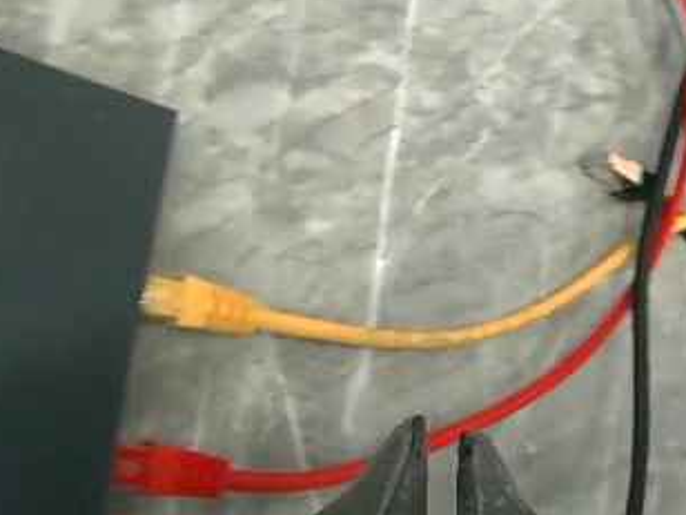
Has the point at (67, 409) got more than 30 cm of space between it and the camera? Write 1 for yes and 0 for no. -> 0
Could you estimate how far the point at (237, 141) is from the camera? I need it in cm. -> About 26.2 cm
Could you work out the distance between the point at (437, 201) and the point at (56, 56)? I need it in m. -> About 0.125 m
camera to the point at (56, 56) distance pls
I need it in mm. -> About 237 mm
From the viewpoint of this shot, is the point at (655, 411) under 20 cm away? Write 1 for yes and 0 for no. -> 0
